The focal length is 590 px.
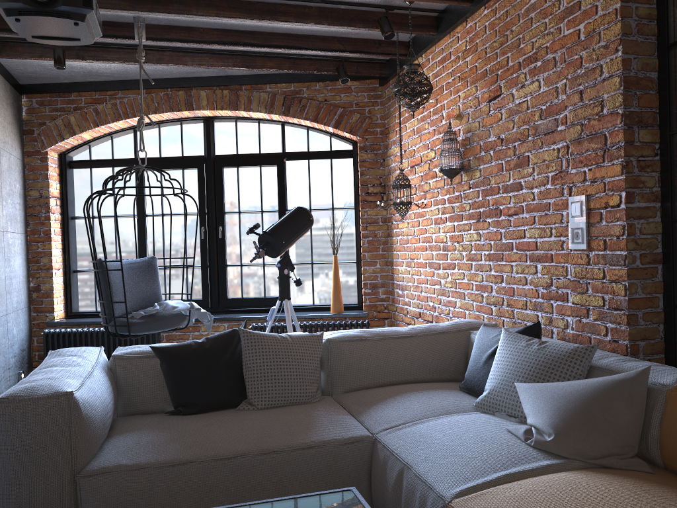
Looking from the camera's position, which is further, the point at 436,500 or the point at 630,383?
the point at 630,383

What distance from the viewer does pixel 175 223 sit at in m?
42.2

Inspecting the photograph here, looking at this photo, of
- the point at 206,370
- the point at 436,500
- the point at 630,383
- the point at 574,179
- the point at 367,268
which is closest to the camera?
the point at 436,500

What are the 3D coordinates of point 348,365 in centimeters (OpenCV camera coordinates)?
(5, 56, 305)

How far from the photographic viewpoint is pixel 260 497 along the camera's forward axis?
7.24 feet

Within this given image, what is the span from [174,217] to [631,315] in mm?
41832

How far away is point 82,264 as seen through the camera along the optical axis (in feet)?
132

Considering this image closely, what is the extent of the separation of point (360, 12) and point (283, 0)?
54cm

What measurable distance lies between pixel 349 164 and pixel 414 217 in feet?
128

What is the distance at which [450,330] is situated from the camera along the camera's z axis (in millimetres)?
3264

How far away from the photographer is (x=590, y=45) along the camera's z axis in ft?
8.88

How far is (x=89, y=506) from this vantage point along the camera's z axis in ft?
6.74

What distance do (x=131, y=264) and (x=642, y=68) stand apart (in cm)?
336

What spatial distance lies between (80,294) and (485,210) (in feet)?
135

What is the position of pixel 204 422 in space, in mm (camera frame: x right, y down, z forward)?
(-567, 696, 2482)

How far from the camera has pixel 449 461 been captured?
1.97 metres

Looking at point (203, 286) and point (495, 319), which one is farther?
point (203, 286)

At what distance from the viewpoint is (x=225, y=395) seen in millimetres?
2674

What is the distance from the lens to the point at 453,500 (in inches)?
68.5

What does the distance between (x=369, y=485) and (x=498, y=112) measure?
227 cm

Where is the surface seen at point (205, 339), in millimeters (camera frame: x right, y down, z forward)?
(-629, 388, 2781)

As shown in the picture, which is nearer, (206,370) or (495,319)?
(206,370)

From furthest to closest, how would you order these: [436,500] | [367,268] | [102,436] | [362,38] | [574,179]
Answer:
1. [367,268]
2. [362,38]
3. [574,179]
4. [102,436]
5. [436,500]
